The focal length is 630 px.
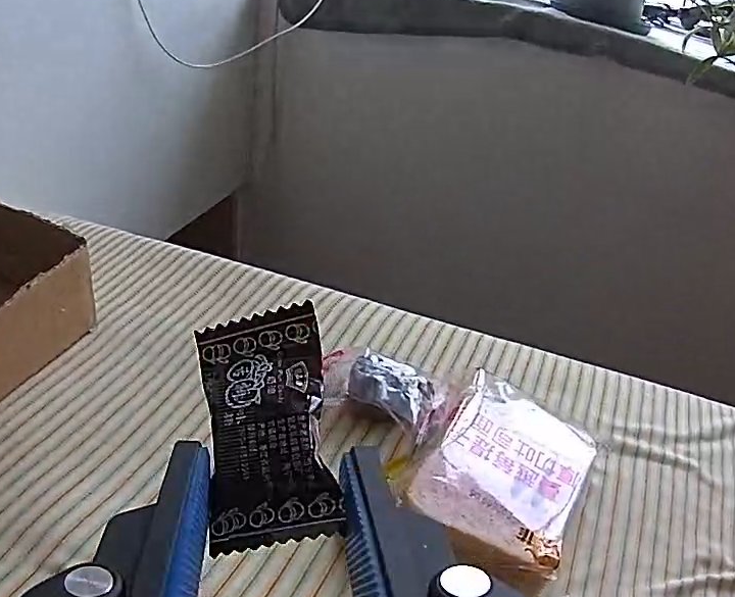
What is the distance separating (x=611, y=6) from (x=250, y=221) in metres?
0.620

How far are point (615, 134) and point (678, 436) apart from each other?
454 millimetres

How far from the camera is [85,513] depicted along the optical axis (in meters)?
0.263

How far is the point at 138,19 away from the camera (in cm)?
57.6

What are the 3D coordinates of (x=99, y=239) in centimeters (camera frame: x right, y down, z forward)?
(-21.7, -4.9, 47.7)

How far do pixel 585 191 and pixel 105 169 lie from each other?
1.859ft

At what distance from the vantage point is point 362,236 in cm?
89.8

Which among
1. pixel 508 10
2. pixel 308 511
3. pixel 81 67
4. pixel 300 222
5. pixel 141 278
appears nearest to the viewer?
pixel 308 511

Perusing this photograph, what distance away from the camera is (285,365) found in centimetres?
12.3

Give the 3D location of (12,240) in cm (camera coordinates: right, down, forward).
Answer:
(-24.7, -4.2, 39.0)

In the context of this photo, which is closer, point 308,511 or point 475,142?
point 308,511

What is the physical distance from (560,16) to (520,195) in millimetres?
233

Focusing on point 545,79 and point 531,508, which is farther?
point 545,79

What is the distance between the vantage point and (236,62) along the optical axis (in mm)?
785

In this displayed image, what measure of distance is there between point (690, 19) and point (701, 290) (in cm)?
64.6

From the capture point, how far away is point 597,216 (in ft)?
2.497

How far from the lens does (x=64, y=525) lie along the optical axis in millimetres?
255

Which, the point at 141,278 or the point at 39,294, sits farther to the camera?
the point at 141,278

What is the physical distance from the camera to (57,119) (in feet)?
1.685

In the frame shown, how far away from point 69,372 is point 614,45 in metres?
0.667

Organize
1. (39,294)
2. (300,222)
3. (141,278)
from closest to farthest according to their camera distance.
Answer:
(39,294)
(141,278)
(300,222)

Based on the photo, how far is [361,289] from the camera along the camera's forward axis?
3.082 feet

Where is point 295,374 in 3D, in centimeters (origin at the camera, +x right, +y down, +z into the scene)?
(-1.4, 1.5, 12.3)
